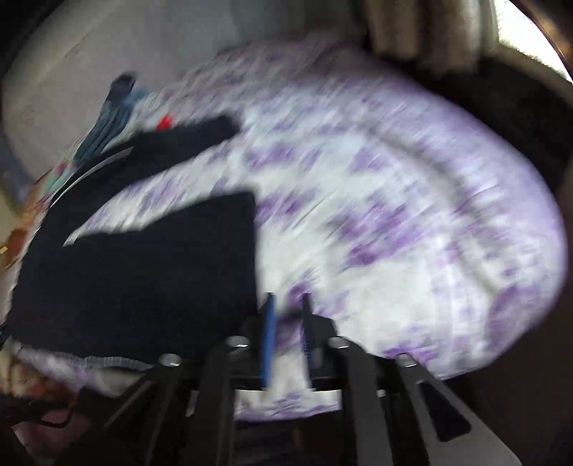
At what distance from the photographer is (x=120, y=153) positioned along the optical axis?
338 mm

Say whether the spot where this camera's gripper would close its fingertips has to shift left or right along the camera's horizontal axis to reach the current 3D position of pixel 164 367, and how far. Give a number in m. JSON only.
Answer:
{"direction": "left", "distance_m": 0.046}

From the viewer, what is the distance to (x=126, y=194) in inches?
11.40

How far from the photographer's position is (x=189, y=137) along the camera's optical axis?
34.7 cm

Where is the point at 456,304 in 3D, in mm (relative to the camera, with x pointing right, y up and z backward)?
(109, -39, -106)

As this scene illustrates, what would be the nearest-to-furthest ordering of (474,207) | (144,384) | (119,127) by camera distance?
(144,384) → (474,207) → (119,127)

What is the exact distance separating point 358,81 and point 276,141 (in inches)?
13.67

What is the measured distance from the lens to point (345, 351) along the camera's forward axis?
73 mm

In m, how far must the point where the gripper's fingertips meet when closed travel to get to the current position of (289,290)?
0.011

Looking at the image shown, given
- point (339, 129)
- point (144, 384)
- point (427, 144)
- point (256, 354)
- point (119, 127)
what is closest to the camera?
point (144, 384)

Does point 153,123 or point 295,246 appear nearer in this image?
point 295,246

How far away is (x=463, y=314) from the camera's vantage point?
101 millimetres

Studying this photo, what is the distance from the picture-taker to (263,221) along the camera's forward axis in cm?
17.9

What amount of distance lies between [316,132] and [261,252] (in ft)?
0.657

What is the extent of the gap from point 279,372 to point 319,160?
199mm

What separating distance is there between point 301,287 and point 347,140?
195 mm

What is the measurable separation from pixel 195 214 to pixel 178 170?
14.2 centimetres

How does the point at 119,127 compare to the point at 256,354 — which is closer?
the point at 256,354

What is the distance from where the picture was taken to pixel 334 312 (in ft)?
0.407

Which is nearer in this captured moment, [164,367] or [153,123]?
[164,367]

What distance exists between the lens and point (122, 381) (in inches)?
4.49

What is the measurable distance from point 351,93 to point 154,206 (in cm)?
41.9

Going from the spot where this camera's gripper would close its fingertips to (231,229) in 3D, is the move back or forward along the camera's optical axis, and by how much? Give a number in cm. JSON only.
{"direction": "forward", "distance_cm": 5.1}

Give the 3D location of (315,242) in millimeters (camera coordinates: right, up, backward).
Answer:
(20, 1, -155)

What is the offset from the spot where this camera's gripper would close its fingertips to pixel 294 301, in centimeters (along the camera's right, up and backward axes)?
(0.3, 0.1, -0.4)

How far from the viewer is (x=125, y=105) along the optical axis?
298mm

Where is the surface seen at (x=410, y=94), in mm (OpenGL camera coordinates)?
(258, 310, -326)
